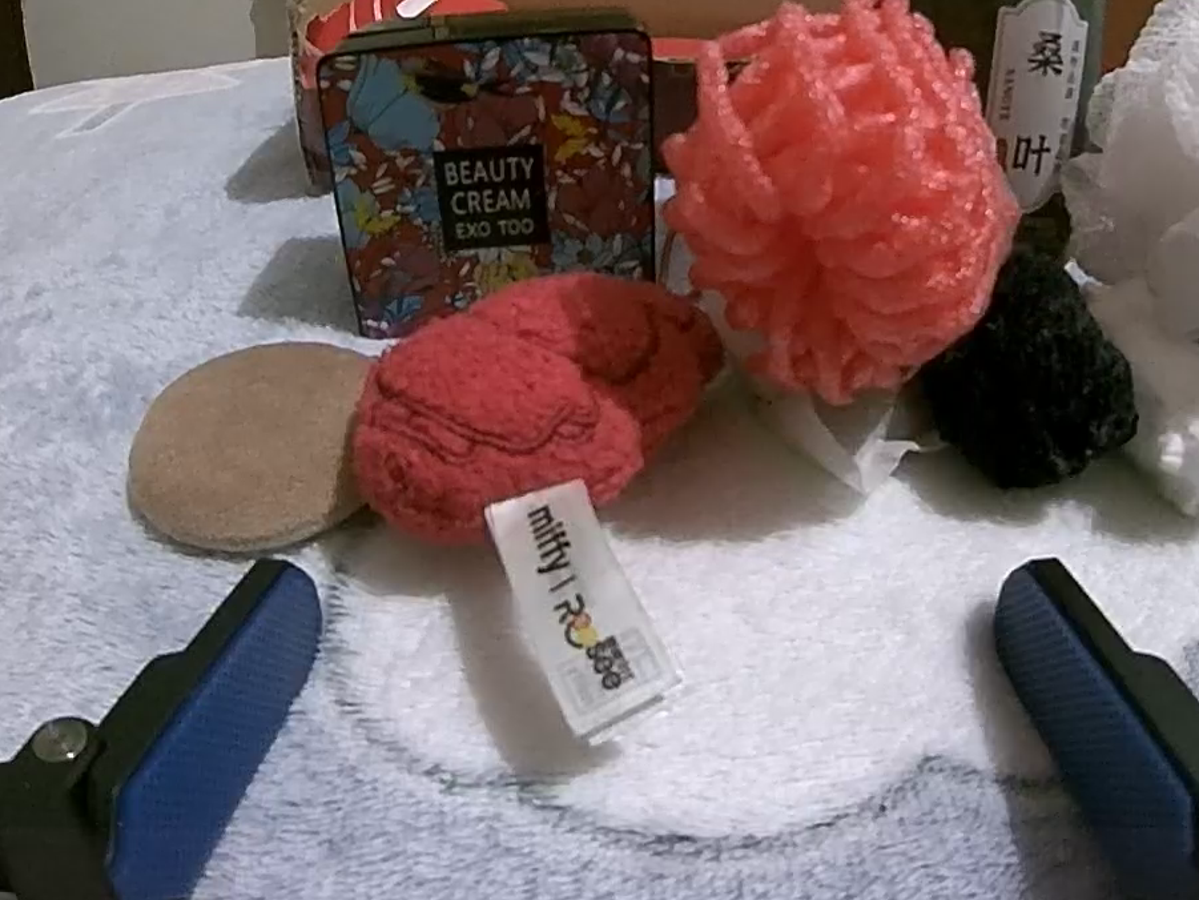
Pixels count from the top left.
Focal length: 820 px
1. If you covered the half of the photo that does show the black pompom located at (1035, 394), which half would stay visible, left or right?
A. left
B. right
A
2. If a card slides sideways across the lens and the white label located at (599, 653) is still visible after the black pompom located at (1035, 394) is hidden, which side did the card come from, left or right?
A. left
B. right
B
